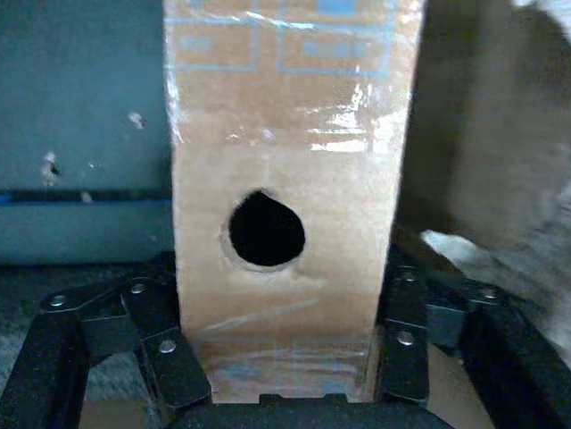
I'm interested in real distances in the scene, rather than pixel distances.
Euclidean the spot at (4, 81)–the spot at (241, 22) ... 17.3 cm
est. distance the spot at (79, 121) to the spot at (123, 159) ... 2.9 cm
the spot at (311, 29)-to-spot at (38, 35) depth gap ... 10.1 cm
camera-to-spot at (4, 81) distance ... 18.7 cm
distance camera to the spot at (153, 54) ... 19.5 cm
